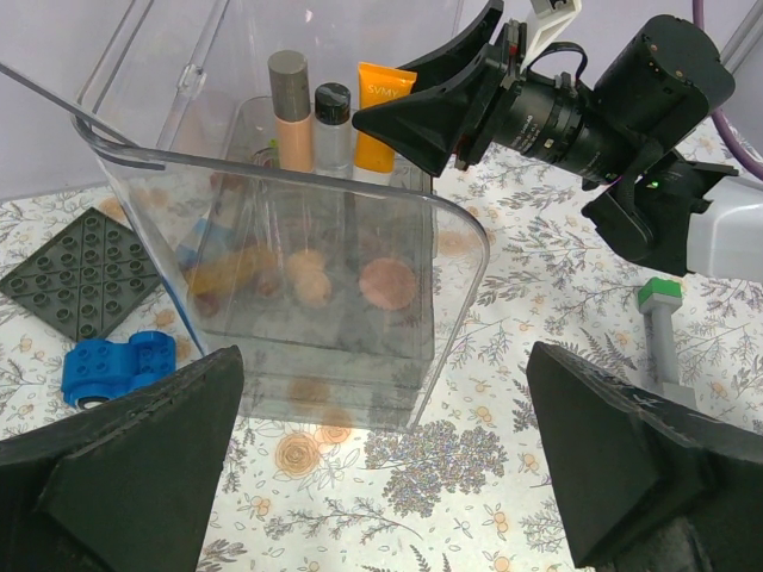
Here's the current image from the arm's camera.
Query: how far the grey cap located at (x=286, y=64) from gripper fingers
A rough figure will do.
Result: approx. 0.32 m
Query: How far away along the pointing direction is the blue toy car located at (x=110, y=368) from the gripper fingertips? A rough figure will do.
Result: approx. 0.15 m
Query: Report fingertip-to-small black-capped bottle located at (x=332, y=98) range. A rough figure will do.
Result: approx. 0.32 m
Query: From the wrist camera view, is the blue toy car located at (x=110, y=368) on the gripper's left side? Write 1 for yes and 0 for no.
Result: 1
